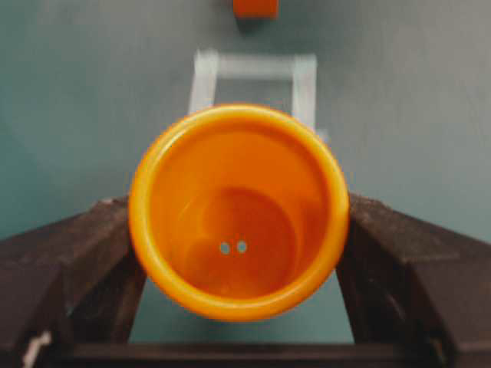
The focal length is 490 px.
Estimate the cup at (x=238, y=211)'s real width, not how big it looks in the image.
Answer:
Best guess: 0.055 meters.
